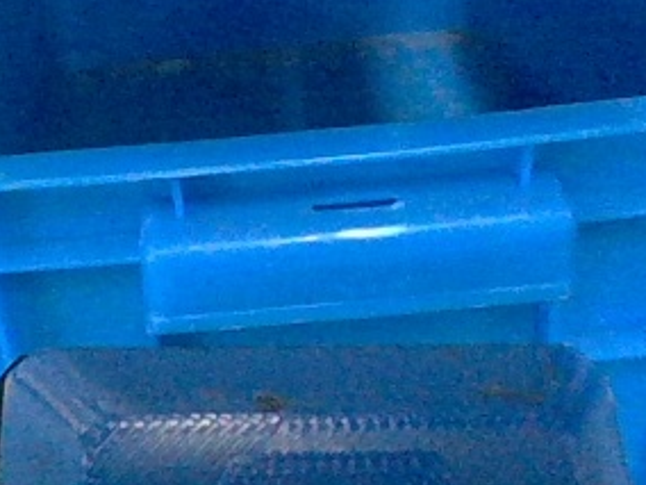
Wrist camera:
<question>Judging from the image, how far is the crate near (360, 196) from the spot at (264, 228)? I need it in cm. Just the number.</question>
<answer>2.4</answer>
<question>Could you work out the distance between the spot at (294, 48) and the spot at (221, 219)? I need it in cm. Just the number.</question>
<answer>43.9</answer>
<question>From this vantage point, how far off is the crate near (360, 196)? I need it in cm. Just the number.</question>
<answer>22.1</answer>
